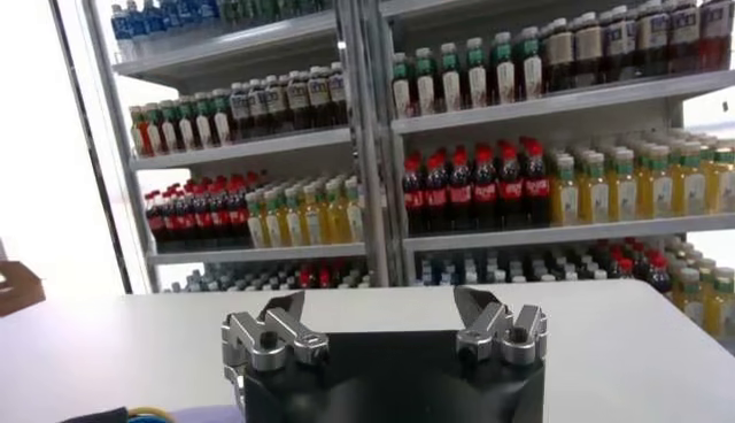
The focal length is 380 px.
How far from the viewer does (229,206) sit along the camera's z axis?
1313 mm

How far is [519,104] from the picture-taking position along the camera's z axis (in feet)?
3.370

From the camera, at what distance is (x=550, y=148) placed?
1313 millimetres

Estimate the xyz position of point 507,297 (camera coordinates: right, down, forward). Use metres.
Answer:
(0.202, 0.121, 0.567)

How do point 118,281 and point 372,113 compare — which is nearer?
point 372,113

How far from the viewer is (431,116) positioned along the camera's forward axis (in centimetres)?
109.1

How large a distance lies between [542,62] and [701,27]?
0.357 metres

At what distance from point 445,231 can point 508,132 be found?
467 millimetres

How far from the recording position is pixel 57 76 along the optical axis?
6.883 ft

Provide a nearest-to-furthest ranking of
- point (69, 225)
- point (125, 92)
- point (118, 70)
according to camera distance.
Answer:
point (118, 70) → point (125, 92) → point (69, 225)

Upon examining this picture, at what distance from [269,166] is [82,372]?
3.712 ft

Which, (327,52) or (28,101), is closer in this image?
(327,52)

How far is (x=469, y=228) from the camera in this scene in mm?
1140

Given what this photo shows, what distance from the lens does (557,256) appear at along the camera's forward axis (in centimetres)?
123.0

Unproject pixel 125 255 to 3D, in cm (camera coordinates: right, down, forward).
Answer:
(-147.0, 23.7, 225.8)

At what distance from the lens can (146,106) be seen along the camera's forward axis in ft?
4.473

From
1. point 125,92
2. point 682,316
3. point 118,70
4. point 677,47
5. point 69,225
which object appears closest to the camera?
point 682,316

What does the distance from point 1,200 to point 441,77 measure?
2.883m

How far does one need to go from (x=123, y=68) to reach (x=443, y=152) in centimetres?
118.5

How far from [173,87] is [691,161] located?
185.9cm

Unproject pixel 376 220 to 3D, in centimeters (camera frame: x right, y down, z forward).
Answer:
(1.3, 1.2, 108.4)

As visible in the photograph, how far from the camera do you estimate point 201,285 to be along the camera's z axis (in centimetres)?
141.3
